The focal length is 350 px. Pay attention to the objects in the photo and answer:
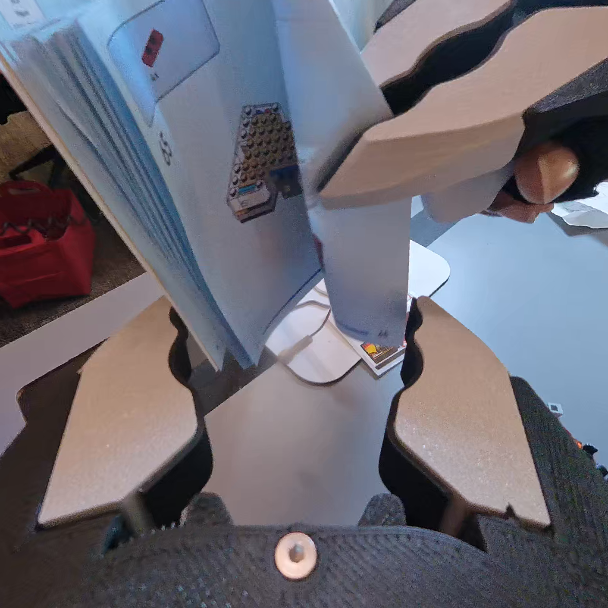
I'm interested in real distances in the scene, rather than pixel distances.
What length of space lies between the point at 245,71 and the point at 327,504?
257 millimetres

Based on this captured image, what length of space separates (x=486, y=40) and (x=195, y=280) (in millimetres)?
119

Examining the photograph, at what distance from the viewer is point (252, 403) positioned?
0.972ft

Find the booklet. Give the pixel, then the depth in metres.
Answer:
(197, 136), 0.100 metres

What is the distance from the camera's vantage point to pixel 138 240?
91 mm

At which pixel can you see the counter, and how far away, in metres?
(556, 307), 0.362 metres

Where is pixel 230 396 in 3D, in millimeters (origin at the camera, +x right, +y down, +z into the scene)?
(-65, 82, 302)

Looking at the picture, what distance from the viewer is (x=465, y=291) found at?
378 mm

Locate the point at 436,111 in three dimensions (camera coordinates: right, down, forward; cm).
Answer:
(3.6, -5.3, 9.9)

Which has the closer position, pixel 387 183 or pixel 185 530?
pixel 185 530

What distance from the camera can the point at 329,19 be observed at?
87 millimetres

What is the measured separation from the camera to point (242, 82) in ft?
0.350

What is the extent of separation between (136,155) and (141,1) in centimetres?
3.3

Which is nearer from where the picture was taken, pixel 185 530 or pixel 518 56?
pixel 185 530

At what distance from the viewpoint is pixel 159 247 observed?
9.8 centimetres

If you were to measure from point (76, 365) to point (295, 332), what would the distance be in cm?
21.1

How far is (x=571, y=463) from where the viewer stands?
0.067 metres

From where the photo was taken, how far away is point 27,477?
0.061 metres
